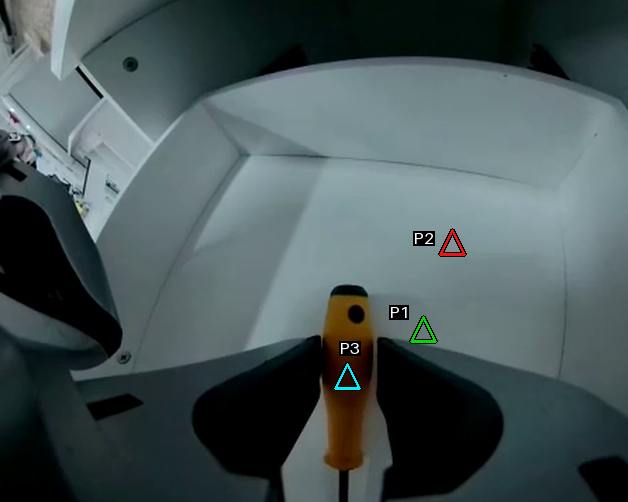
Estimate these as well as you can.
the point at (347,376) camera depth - 10.0 centimeters.
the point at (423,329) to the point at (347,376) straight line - 5.0 centimeters.
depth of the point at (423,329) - 10.8 centimeters.
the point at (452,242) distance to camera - 11.8 centimeters.
